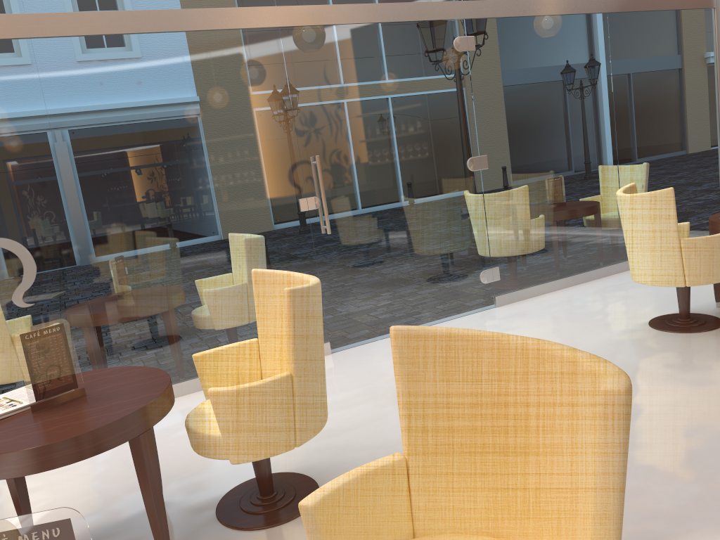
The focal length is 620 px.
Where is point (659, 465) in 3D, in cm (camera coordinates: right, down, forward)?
(129, 84, 268)

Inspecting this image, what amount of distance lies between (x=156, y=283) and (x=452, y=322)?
2.46 m

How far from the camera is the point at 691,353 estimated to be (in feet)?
12.8

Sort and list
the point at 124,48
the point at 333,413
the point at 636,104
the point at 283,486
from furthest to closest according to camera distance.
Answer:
the point at 636,104 > the point at 124,48 > the point at 333,413 > the point at 283,486

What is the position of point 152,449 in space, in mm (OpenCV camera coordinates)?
(-789, 682, 2367)

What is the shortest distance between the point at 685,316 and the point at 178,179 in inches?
146

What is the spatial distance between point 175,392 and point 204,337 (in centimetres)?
43

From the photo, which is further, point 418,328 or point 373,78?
point 373,78

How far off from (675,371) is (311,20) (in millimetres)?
3440

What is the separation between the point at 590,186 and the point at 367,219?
241 centimetres

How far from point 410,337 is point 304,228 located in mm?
3214

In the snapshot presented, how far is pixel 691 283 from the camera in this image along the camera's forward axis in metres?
4.09

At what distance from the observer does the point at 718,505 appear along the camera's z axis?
7.72ft

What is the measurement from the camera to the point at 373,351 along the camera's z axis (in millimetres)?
4876

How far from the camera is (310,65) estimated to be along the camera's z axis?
15.3 ft

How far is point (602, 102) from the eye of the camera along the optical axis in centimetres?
596

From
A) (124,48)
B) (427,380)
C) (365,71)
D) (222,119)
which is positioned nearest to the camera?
(427,380)

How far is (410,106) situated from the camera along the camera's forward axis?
5.07 metres

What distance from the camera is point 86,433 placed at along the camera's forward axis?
2.16 metres

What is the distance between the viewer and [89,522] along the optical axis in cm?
290

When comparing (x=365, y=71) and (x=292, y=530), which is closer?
(x=292, y=530)

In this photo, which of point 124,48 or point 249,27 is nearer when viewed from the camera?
point 124,48

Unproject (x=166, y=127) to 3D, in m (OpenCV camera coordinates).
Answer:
(-1.33, -0.97, 4.27)
